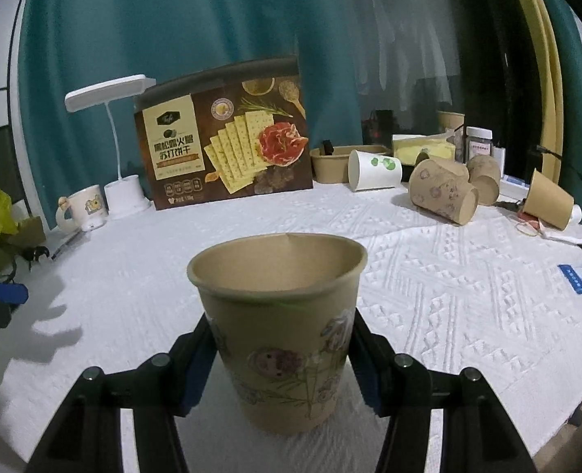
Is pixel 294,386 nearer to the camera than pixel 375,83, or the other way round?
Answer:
Pixel 294,386
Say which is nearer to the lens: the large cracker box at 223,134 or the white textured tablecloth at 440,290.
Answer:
The white textured tablecloth
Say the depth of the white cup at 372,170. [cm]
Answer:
38.3 cm
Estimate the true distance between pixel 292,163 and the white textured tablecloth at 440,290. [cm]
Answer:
33.8 cm
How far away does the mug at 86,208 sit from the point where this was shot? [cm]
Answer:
42.7 cm
